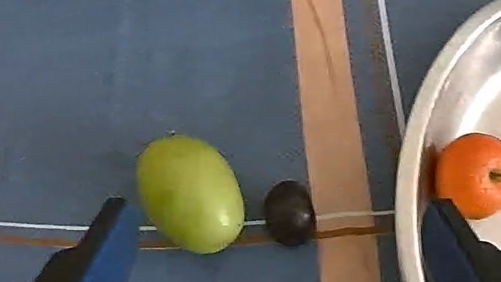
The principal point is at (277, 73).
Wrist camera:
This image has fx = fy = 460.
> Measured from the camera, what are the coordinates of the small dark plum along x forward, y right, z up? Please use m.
0.174, 0.005, -0.050
